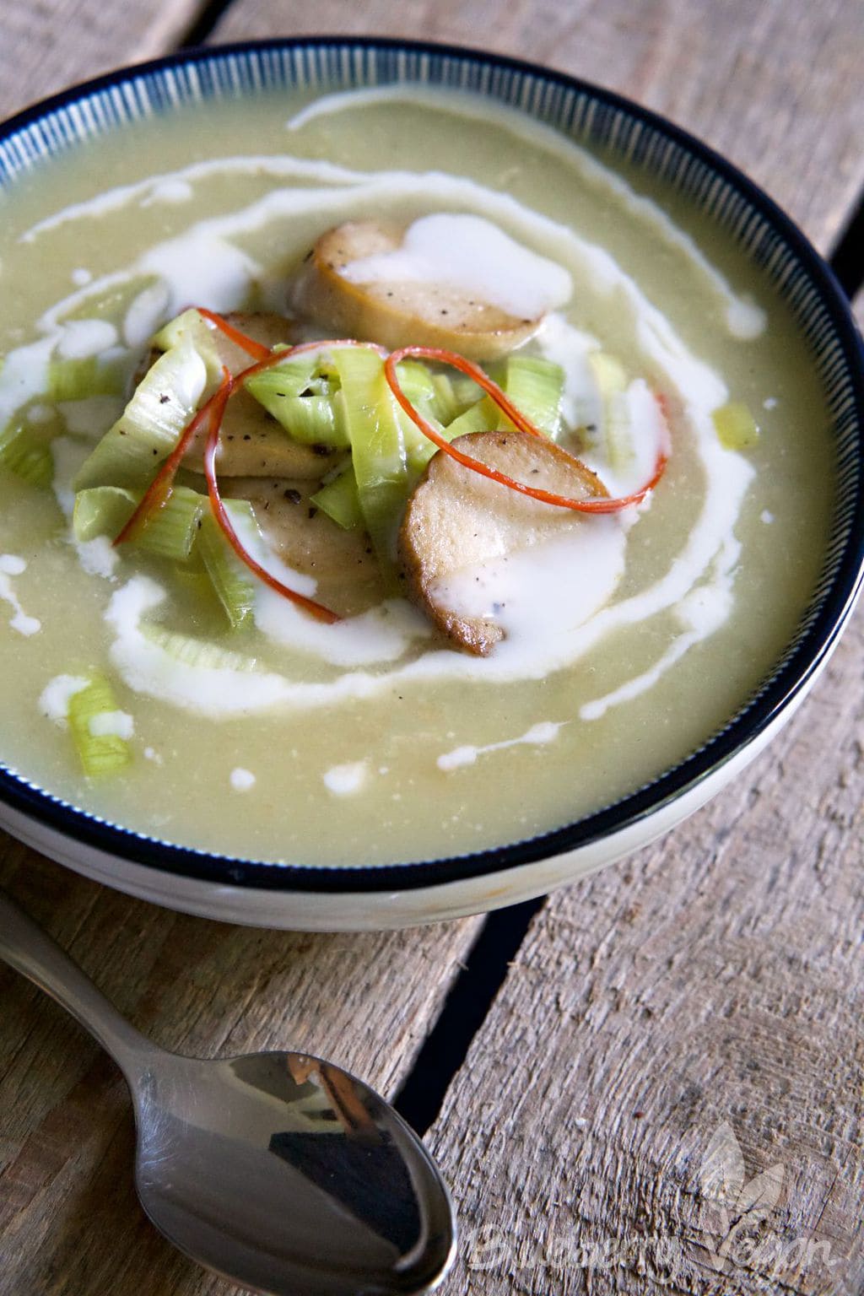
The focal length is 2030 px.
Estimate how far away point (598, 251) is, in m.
0.355
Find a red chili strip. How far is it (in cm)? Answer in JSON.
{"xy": [513, 418], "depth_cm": 32.2}
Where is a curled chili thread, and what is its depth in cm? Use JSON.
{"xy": [390, 362], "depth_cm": 32.0}
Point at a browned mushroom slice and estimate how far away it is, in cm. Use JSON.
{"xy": [399, 301], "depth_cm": 33.6}
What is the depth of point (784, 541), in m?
0.322
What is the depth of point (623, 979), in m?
0.310
